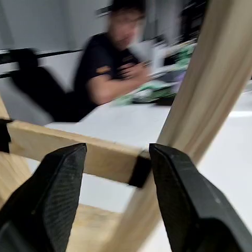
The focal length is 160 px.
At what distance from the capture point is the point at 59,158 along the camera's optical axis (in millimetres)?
67

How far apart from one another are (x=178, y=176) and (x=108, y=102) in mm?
748

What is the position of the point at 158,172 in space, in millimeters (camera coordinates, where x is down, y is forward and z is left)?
(23, 77, -16)

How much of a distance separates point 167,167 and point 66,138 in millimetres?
82

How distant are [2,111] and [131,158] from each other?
0.423 ft

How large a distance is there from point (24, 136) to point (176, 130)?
11.6cm

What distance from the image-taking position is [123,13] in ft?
2.87

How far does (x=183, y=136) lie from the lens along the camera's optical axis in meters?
0.09

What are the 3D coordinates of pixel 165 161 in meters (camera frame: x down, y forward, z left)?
(0.016, 0.070, -0.017)

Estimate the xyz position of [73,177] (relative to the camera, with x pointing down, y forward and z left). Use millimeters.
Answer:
(26, 76, 26)

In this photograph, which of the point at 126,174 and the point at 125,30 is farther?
the point at 125,30

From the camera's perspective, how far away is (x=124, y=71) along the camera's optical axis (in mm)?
879

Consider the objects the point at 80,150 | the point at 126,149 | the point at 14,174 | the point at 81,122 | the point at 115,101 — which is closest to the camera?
the point at 80,150

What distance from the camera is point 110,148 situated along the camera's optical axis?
109mm

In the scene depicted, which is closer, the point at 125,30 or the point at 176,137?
the point at 176,137

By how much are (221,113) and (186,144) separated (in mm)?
23

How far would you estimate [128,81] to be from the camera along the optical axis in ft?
2.77

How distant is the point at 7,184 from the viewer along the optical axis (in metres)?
0.14

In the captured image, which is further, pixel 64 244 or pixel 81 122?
pixel 81 122

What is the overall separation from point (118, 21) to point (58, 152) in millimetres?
987

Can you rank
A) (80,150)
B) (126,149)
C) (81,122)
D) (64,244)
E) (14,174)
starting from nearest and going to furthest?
(64,244) < (80,150) < (126,149) < (14,174) < (81,122)

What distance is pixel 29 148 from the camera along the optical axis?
12.8 centimetres

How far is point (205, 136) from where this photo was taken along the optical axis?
0.296ft
